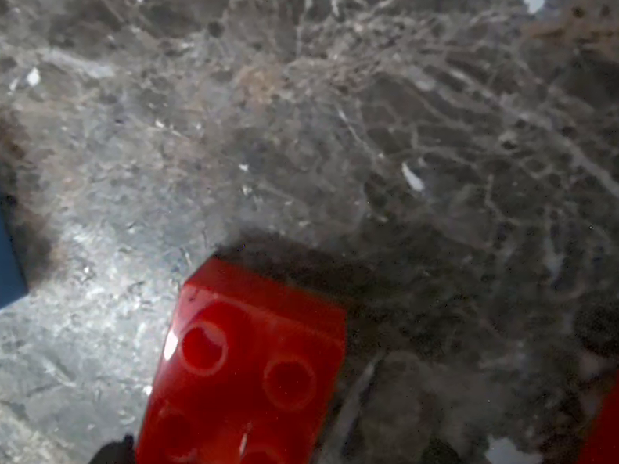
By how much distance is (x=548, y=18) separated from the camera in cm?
10.3

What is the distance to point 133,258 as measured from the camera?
11.6cm

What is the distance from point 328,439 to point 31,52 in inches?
4.04

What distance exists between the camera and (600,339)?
114 mm

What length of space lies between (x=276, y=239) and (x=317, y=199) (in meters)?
0.01

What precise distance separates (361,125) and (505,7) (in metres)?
0.04

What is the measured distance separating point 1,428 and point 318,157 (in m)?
0.10

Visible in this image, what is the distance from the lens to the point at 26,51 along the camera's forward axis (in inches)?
4.29

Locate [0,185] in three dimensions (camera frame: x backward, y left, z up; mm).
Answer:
(-115, 71, 10)

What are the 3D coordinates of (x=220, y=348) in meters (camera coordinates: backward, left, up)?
(-0.096, 0.016, -0.019)

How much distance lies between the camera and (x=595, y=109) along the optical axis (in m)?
0.10

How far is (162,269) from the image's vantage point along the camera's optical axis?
116mm

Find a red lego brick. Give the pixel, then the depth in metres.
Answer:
(241, 417), 0.098 metres

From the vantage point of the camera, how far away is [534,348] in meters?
0.12

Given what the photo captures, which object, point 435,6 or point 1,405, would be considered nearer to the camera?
point 435,6

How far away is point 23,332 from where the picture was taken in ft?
0.40
